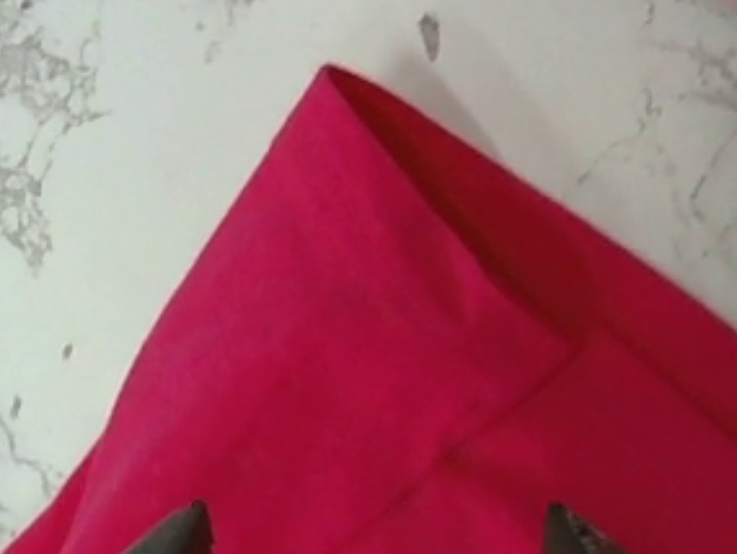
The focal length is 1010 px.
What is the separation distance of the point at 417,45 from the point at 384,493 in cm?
11.2

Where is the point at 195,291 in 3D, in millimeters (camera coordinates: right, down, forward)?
(-42, 4, 246)

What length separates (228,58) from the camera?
11.76 inches

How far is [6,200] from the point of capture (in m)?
0.34

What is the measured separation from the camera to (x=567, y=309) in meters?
0.21

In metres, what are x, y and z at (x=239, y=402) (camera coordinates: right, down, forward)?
(-0.030, 0.029, 0.230)

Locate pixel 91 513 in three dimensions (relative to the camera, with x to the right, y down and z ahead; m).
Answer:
(-0.069, 0.059, 0.246)

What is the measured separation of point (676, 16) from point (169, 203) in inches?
5.85

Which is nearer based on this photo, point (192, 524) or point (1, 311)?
point (192, 524)

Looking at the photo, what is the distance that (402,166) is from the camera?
0.22 metres

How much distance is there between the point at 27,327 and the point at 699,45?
0.707 feet

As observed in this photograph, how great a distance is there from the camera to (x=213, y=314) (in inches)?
9.35

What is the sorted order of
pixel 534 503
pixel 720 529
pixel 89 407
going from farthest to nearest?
pixel 89 407, pixel 534 503, pixel 720 529

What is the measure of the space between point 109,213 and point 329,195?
0.11 metres

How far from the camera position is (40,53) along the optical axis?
13.96 inches

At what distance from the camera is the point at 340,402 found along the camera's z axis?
0.735 ft

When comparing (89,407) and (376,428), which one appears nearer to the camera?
(376,428)

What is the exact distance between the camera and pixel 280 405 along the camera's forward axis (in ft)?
0.75

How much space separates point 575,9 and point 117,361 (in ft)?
0.52

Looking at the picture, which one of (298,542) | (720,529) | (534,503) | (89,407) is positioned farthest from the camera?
(89,407)

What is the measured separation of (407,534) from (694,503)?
0.06 m

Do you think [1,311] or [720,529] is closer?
[720,529]

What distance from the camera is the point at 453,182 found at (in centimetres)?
22.7
